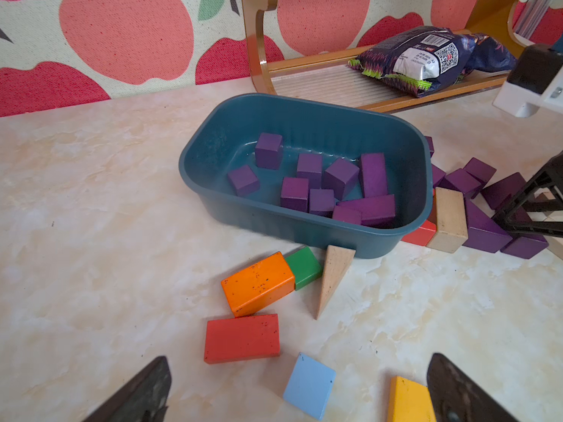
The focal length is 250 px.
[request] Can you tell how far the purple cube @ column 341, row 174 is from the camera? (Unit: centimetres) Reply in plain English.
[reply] Measured from the camera, the purple cube @ column 341, row 174 is 28.9 cm away.
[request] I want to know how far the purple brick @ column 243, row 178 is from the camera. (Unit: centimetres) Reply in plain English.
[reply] From the lens, the purple brick @ column 243, row 178 is about 30.5 cm away.
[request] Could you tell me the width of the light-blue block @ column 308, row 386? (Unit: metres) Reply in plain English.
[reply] For the light-blue block @ column 308, row 386, the width is 0.029 m.
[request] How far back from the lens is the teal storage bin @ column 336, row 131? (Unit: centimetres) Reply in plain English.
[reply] The distance from the camera to the teal storage bin @ column 336, row 131 is 32.0 cm.
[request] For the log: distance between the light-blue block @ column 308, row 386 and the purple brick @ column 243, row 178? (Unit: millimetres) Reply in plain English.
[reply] From the light-blue block @ column 308, row 386 to the purple brick @ column 243, row 178 it is 214 mm.
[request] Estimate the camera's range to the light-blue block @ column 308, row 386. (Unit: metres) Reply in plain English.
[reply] The range from the camera to the light-blue block @ column 308, row 386 is 0.177 m.
